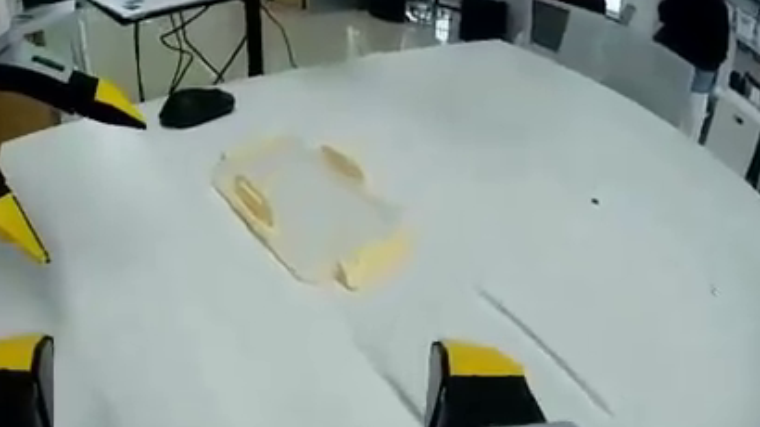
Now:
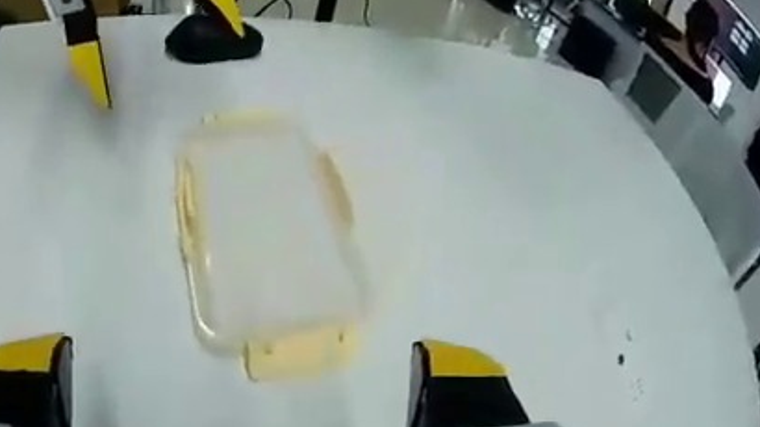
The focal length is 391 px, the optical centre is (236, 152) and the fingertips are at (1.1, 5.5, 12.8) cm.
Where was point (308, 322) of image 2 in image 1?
[365, 243]
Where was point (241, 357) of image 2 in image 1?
[335, 279]
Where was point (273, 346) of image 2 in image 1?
[358, 259]
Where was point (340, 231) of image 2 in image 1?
[356, 185]
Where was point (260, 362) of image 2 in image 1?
[355, 275]
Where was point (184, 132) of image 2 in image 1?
[211, 169]
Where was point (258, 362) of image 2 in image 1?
[354, 275]
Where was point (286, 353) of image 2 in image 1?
[367, 262]
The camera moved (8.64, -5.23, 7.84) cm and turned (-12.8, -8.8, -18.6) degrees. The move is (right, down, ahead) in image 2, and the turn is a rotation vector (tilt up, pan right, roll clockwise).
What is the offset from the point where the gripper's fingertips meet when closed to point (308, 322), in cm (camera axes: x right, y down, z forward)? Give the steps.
Match in image 1: (365, 243)
Lens distortion: small
Corrected for the turn = (365, 243) rotated by (12.8, 8.8, 18.6) degrees = (405, 205)
Parallax in y = 205 - 322 = -117 px
Pixels from centre = 205 - 152 = 53 px
Depth = (focal length * move down - pixels from centre * move ahead) / parallax = (391 * (-5.23) - 53 * 7.84) / (-117) = (-2044.93 - 415.52) / (-117) = -2460.45 / (-117) = 21.0 cm
Right of the camera ≈ 4.2 cm
Down from the camera ≈ 9.8 cm
From the fingertips = (right, down, depth) - fingertips = (4.2, 9.8, 21.0) - (1.1, 5.5, 12.8) = (3.1, 4.3, 8.2) cm
Is that point where the fingertips would close? no
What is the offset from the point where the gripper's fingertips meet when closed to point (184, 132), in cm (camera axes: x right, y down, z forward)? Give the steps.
Match in image 1: (211, 169)
Lens distortion: small
Corrected for the turn = (211, 169) rotated by (12.8, 8.8, 18.6) degrees = (281, 83)
Parallax in x = 281 - 184 = 97 px
Pixels from centre = 281 - 236 = 45 px
Depth = (focal length * move right - pixels from centre * move ahead) / parallax = (391 * 8.64 - 45 * 7.84) / 97 = (3378.24 - 352.8) / 97 = 3025.44 / 97 = 31.2 cm
Right of the camera = (x - centre x) * depth / focal length = (184 - 236) * 31.2 / 391 = -4.1 cm
Down from the camera = (y - centre y) * depth / focal length = (132 - 152) * 31.2 / 391 = -1.6 cm
From the fingertips = (right, down, depth) - fingertips = (-4.1, -1.6, 31.2) - (1.1, 5.5, 12.8) = (-5.2, -7.1, 18.4) cm
Is that point where the fingertips would close? no
